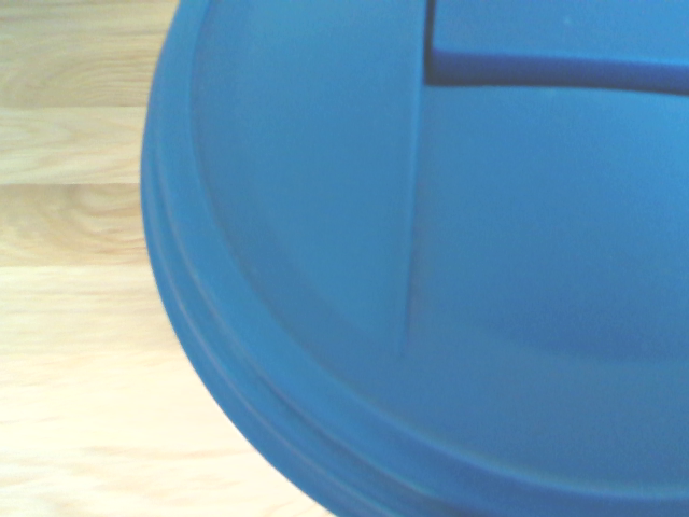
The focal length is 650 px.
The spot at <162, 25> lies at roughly 43.5 cm from the camera.
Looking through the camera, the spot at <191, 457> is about 36.5 cm away.
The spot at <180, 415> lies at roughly 37.0 cm from the camera.
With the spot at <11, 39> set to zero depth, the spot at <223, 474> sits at -6.1 cm.
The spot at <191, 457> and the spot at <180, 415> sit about 2.4 cm from each other.
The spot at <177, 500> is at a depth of 35.8 cm.
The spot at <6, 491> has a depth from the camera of 35.5 cm.
